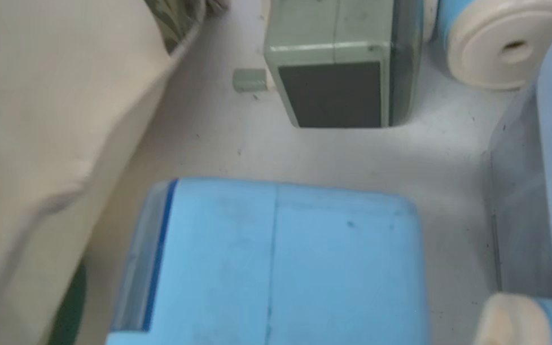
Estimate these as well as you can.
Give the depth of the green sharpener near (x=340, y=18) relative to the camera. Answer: Roughly 15.1 centimeters.
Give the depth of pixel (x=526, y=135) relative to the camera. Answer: Roughly 14.4 centimeters.
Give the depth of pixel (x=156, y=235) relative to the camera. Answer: Roughly 6.9 centimeters.
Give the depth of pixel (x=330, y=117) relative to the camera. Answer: Roughly 18.6 centimeters.
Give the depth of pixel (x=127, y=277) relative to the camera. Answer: Roughly 6.8 centimeters.
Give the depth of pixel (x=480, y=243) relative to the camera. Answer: Roughly 16.8 centimeters.
